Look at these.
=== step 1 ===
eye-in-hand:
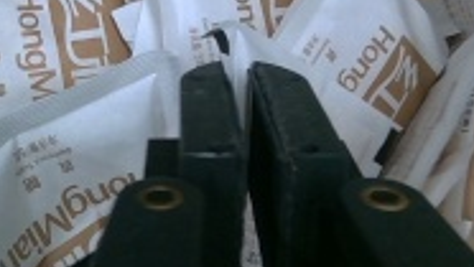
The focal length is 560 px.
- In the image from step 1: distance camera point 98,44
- 12.6 centimeters
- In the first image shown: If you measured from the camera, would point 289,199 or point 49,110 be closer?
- point 289,199
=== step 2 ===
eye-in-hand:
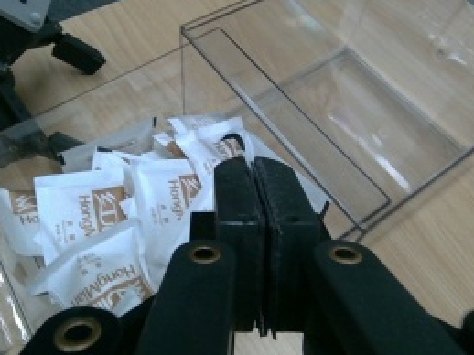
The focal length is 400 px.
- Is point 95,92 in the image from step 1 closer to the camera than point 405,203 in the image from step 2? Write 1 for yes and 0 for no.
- 1
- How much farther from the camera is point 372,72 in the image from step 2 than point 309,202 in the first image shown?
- 30.2 centimeters
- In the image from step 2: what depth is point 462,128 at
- 35.2 centimeters
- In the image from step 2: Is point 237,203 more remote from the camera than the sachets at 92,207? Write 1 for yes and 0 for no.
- 0
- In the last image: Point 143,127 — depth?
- 26.7 centimeters
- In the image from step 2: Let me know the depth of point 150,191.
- 22.6 centimeters
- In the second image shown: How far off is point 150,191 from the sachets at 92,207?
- 3.4 centimeters
